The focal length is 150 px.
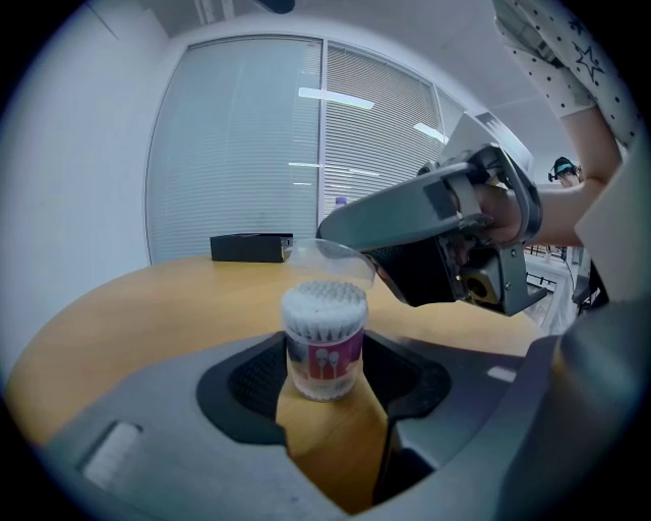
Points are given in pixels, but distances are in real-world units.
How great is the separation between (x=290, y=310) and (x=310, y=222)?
2.714 feet

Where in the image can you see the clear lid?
(328, 262)

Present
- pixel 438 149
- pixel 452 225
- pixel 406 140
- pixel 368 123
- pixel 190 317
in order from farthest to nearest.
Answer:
pixel 438 149, pixel 406 140, pixel 368 123, pixel 190 317, pixel 452 225

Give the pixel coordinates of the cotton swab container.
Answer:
(322,342)

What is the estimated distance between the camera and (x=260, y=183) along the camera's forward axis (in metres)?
0.748

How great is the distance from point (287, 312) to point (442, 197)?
10.0cm

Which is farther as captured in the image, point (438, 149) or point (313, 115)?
point (438, 149)

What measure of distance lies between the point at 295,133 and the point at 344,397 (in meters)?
1.053

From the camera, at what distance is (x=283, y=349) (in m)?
0.080

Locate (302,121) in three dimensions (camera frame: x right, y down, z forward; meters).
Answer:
(-0.132, -0.803, 0.718)

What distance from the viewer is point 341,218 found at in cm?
8.1

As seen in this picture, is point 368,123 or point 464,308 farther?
point 368,123

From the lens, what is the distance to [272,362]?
68 millimetres

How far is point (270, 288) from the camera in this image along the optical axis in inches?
11.01

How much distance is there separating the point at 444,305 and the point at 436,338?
9.8 centimetres

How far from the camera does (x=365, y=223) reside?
76 millimetres

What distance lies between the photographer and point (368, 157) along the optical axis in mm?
873

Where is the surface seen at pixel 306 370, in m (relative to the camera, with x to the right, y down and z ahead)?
(-0.011, 0.069, 0.080)

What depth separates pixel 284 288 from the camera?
284mm
